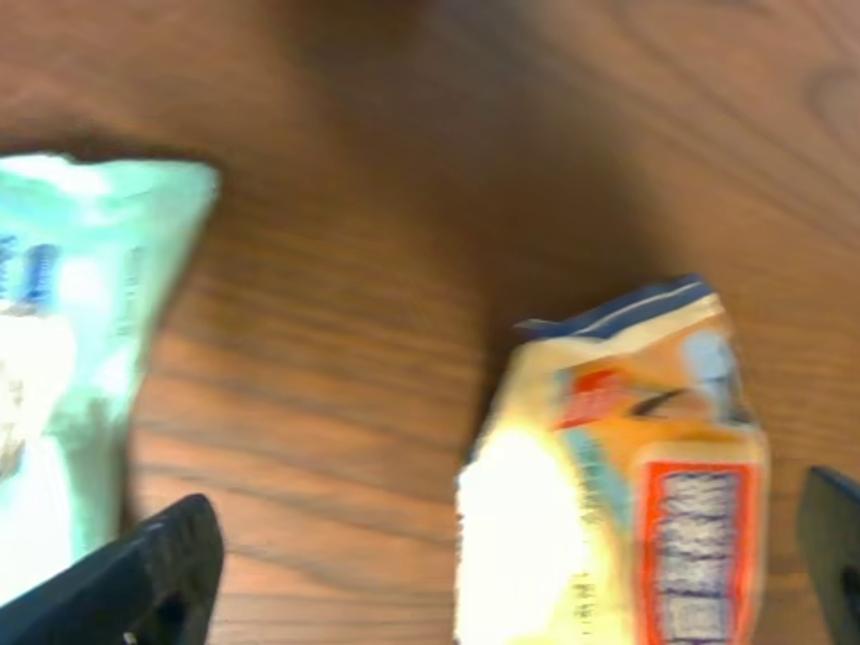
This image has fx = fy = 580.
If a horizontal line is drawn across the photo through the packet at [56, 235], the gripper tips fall below it.
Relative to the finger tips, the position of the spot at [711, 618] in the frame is lower.
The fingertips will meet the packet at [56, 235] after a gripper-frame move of 9.8 cm to the left, 3.5 cm up and 5.3 cm forward.
